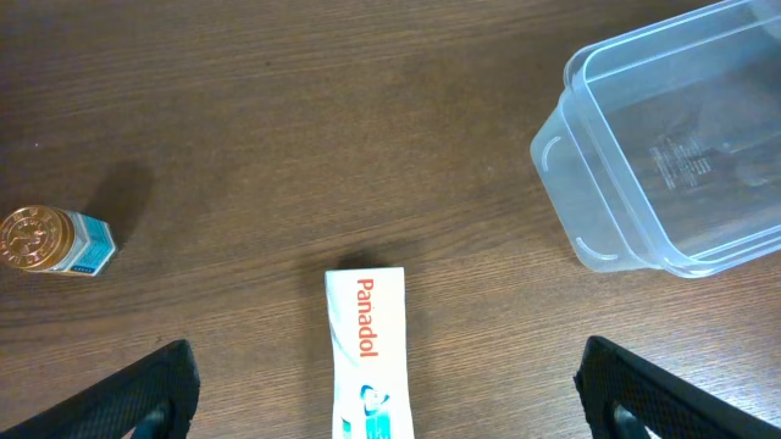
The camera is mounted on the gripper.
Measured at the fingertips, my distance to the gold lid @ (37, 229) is 25.0 centimetres.
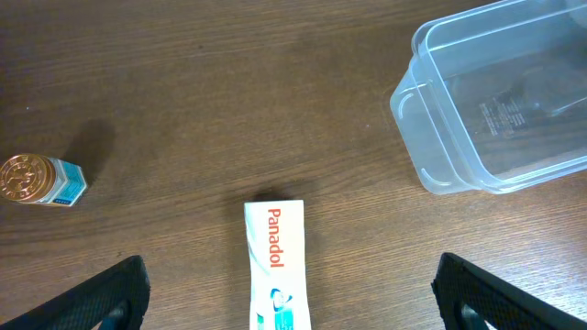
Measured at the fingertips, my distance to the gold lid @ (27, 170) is 25.0 centimetres.
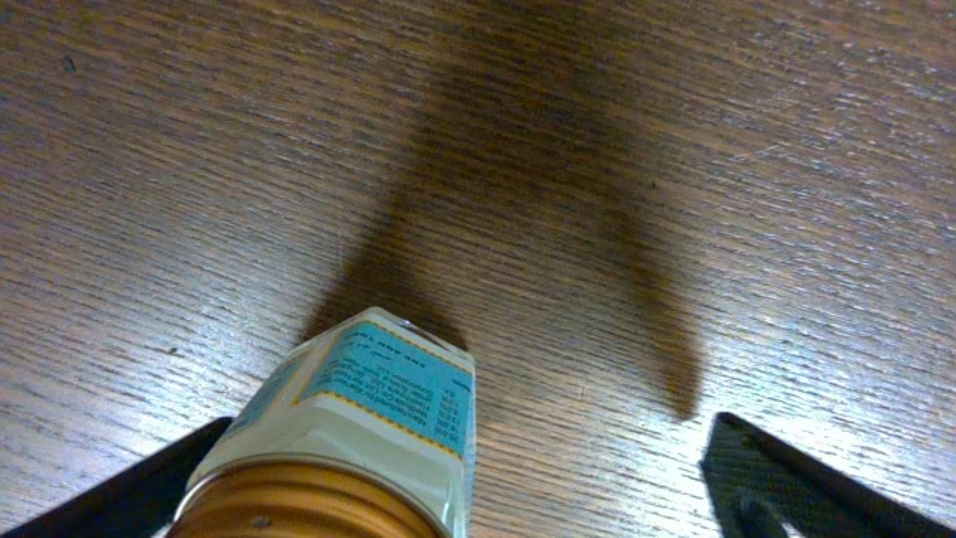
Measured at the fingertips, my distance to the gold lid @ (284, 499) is 4.5 centimetres.
